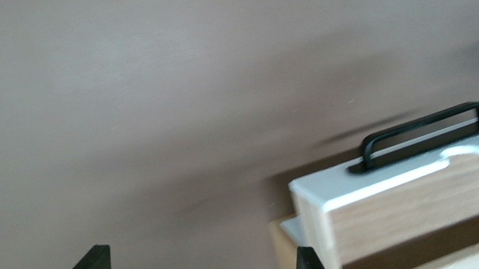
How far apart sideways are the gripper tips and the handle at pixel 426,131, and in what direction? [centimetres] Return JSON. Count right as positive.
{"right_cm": 24.7}
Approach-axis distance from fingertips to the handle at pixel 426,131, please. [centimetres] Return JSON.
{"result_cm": 20.9}
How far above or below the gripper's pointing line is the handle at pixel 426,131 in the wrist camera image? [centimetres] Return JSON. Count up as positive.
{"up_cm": 4.7}
